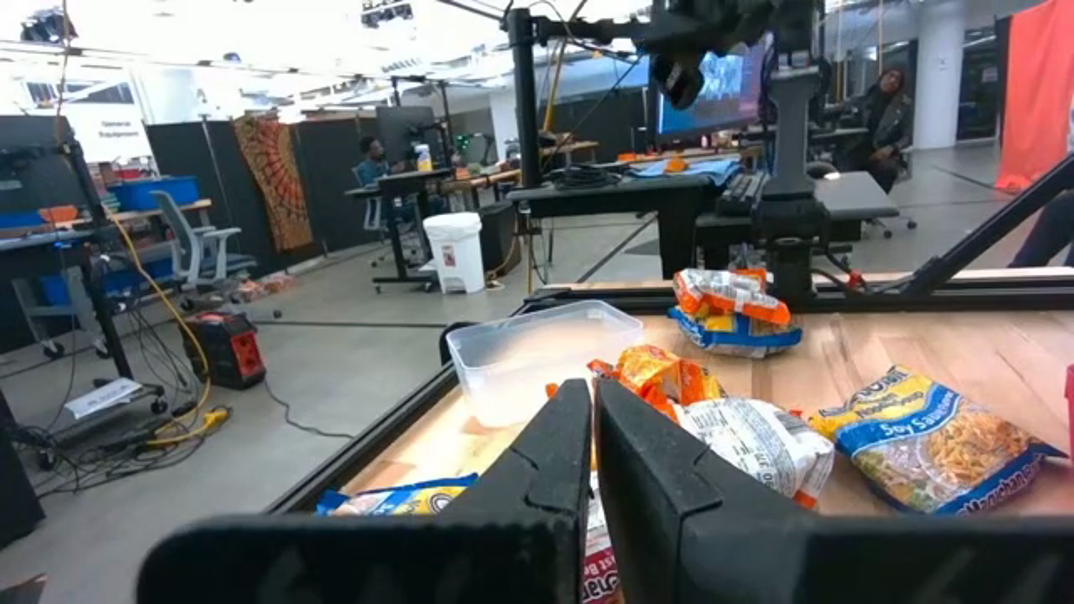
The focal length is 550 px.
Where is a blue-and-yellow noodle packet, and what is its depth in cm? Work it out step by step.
Pixel: (732, 334)
Opposite edges: (678, 325), (795, 344)
Span in pixels = √((795 - 678)² + (344 - 325)²) = 119 px
Physical span ≈ 12.5 cm
Depth = focal length × physical span / span in pixels = 550 × 12.5 / 119 = 57.8 cm
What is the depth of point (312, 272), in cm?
591.3
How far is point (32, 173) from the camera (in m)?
3.289
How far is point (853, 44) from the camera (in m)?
4.859
